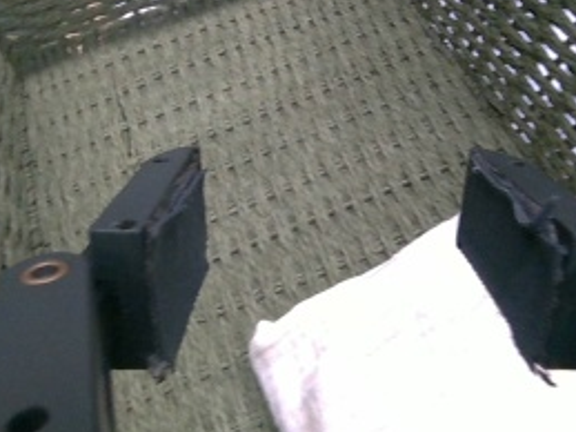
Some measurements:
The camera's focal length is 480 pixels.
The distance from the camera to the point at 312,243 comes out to two hundred thirty-four millimetres.
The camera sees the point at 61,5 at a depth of two hundred ninety millimetres.
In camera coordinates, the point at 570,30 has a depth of one hundred seventy-seven millimetres.
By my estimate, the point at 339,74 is two hundred seventy-seven millimetres from the camera.
